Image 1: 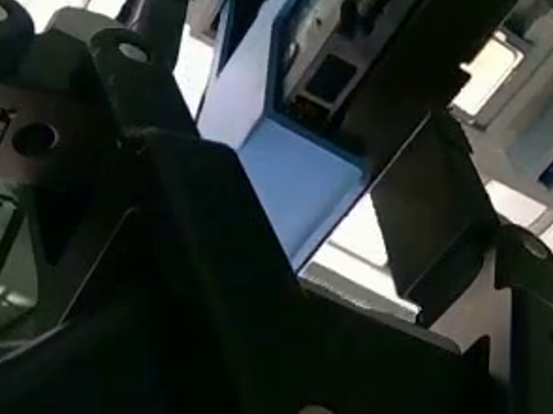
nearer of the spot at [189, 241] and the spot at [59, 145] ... The spot at [189, 241]
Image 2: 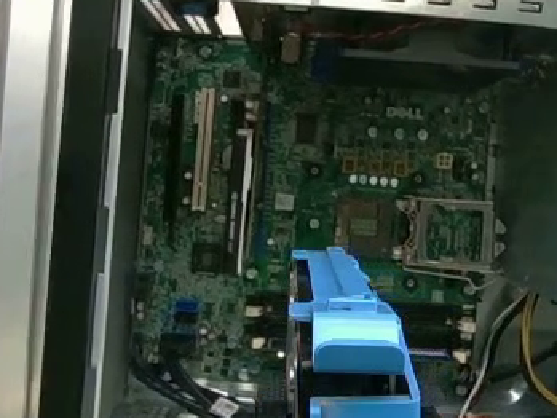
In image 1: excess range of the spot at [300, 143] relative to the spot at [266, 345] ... 5 centimeters
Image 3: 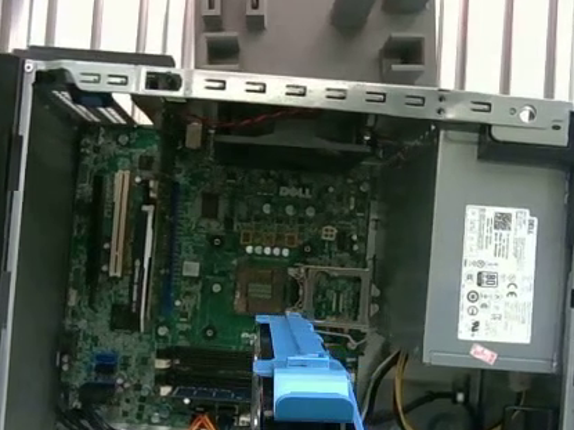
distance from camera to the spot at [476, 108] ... 31 centimeters
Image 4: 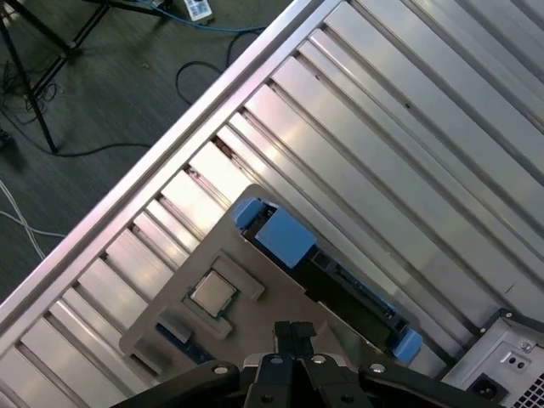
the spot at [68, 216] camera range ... 117 centimeters
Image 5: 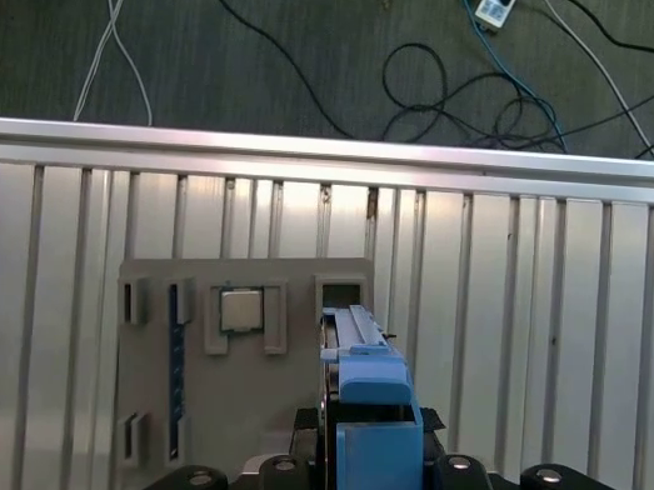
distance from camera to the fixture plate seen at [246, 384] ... 40 centimeters
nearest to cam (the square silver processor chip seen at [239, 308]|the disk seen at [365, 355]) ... The disk
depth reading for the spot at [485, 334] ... 42 centimeters
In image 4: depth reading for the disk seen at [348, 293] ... 18 centimeters
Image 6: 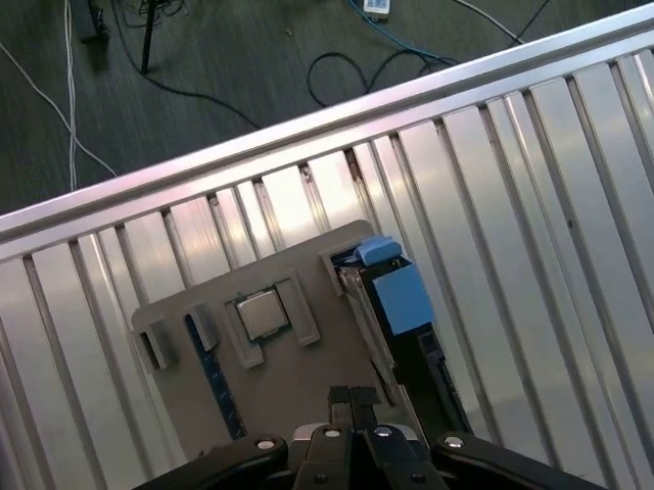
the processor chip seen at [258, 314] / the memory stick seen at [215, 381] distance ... 6 centimeters
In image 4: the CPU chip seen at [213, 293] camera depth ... 31 centimeters
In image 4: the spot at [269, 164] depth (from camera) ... 34 centimeters
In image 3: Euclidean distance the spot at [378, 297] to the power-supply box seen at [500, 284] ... 13 centimeters
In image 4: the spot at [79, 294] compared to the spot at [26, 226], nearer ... The spot at [79, 294]
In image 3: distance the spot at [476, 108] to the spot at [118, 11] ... 32 centimeters
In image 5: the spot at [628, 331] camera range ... 42 centimeters
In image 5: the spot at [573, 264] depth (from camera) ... 42 centimeters
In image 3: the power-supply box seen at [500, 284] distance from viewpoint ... 32 centimeters
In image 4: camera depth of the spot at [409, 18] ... 34 centimeters
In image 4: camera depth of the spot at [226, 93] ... 34 centimeters
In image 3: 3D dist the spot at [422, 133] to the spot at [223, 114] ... 12 centimeters
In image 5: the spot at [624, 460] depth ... 41 centimeters
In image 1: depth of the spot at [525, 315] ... 10 centimeters
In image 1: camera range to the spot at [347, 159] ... 13 centimeters
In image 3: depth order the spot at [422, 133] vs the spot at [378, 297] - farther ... The spot at [378, 297]
